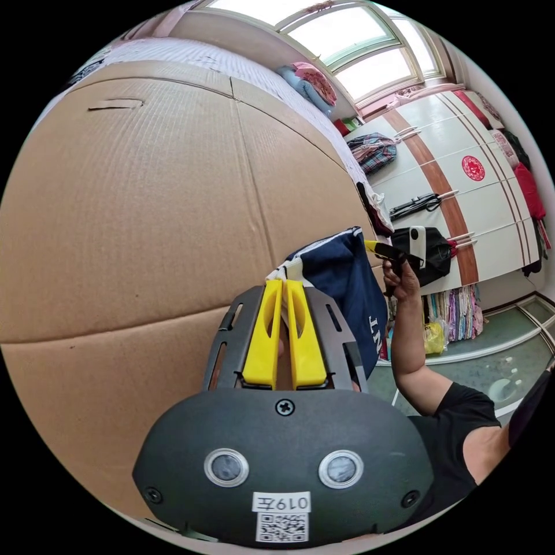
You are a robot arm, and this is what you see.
How far back from the lens is pixel column 293, row 244? No need to be exact. Tell me briefly.
Answer:
It's about 309 mm away.
What is the Euclidean distance between pixel column 177, row 248 and pixel column 400, row 187? No need to be exact. Tell me briefly.
Answer:
Looks like 2776 mm.
distance camera pixel column 210, row 257
No need to be exact. Tell me briefly.
Answer:
It's about 195 mm away.
I want to know how far pixel column 398, row 169 is from the camera. No need to be exact. Tell me briefly.
Answer:
Somewhere near 1683 mm.
Depth reading at pixel column 198, row 185? No need to be exact. Tell me briefly.
Answer:
Close to 197 mm.
